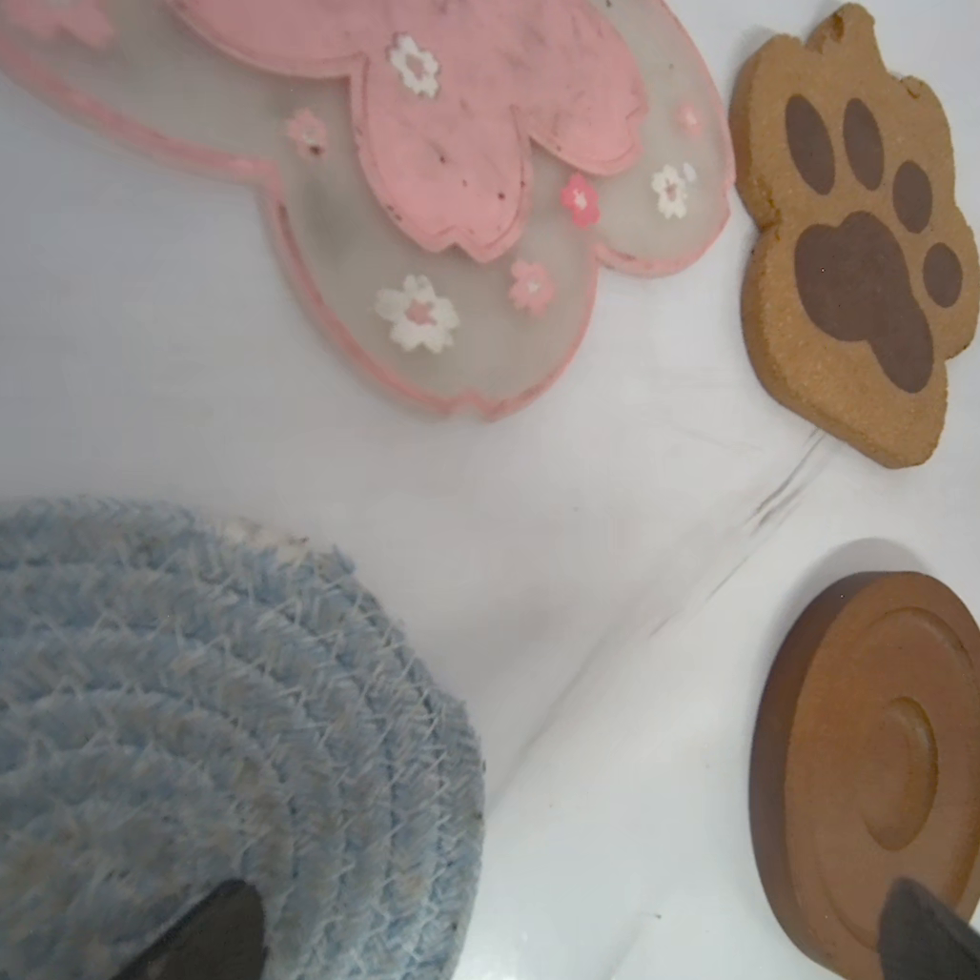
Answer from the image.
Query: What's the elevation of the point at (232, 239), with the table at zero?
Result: It's 0.000m up.
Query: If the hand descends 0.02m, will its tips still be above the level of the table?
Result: yes
